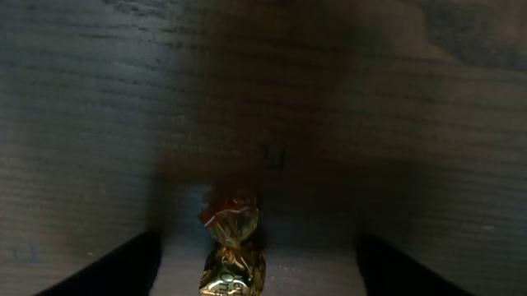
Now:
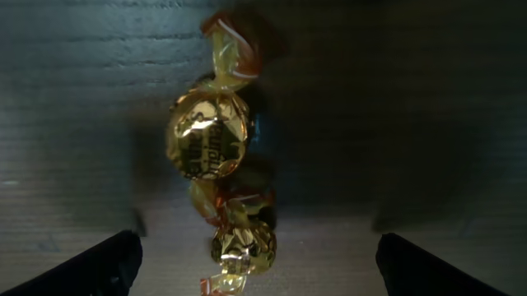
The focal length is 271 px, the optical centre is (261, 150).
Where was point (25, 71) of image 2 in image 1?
out of view
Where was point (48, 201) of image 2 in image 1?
[503, 245]
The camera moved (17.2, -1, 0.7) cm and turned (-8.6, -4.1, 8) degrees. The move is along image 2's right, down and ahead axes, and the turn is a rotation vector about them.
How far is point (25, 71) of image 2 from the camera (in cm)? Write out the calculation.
Same point in image 1: out of view, so can't triangulate
Estimated depth ≈ 6.7 cm
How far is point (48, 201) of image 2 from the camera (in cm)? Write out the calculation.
Same point in image 1: (503, 245)
Lens distortion: small
With the camera's turn undone = (503, 245) rotated by (8.6, 4.1, -8) degrees = (540, 170)
Shift in x = 540 − 48 = 492 px
Pixels from centre = 540 − 261 = 279 px
Depth = (focal length × move right − pixels from centre × move ahead) / shift = (271 × 17.2 − 279 × 0.7) / 492 = (4661.2 − 195.3) / 492 = 4465.9 / 492 = 9.1 cm
